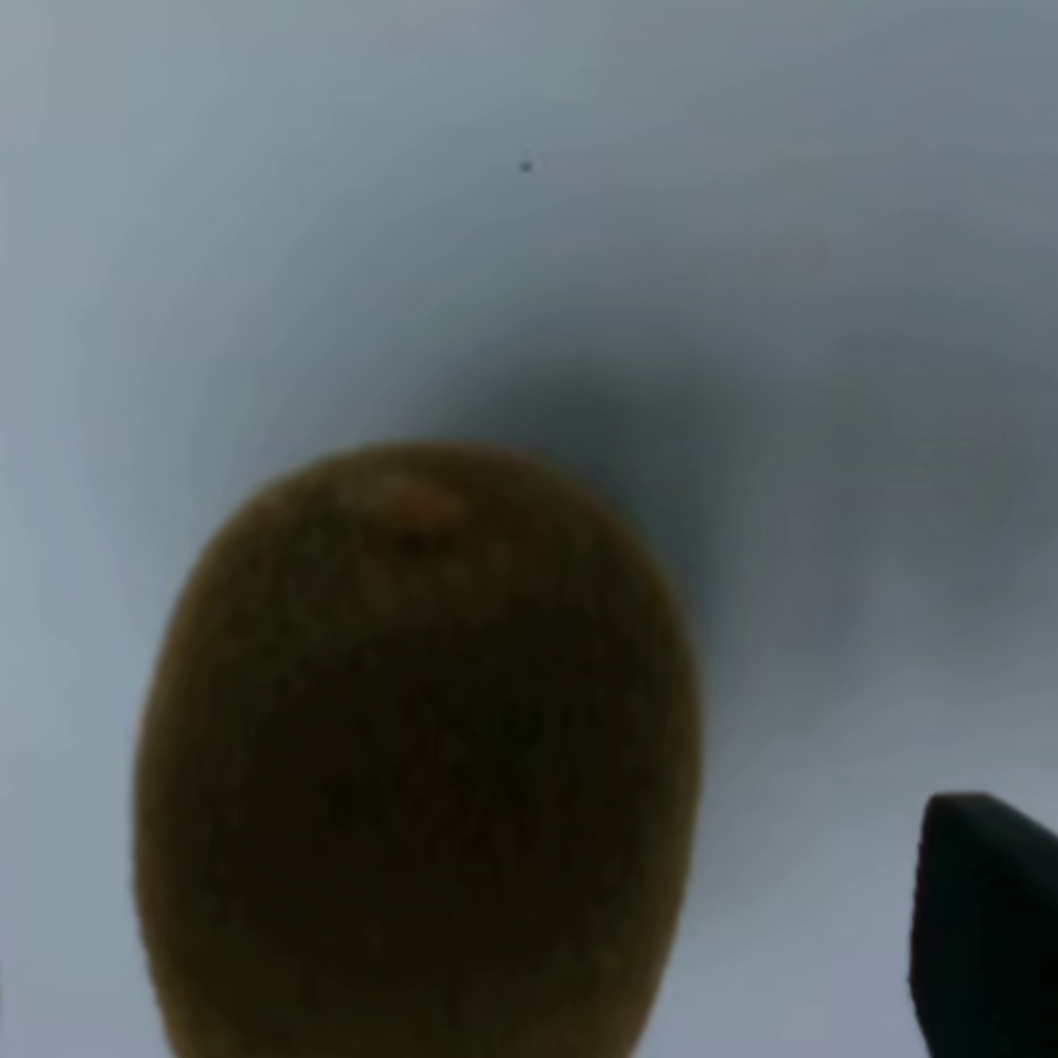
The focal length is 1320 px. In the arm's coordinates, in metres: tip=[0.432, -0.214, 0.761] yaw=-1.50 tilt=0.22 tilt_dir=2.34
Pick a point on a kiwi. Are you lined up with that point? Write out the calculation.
Kiwi: pixel (417, 752)
Where the gripper would land: (452, 878)
Gap right in the picture ≈ -0.004 m
Gap up in the picture ≈ 0.012 m
Picture right, in the arm's axes = (cos(yaw), sin(yaw)) = (cos(-1.50), sin(-1.50)) = (0.071, -0.997)
Picture up, in the arm's axes = (-sin(yaw), cos(yaw)) = (0.997, 0.071)
Move = gap right × picture right + gap up × picture up = -0.004 × (0.071, -0.997) + 0.012 × (0.997, 0.071) = (0.012, 0.005) m
New position = tip + move = (0.432, -0.214) + (0.012, 0.005) = (0.444, -0.209) m
Distance to move = √(0.012² + 0.005²) = 0.013 m
Lined up (within 0.02 m)? 0.013 < 0.02, so yes
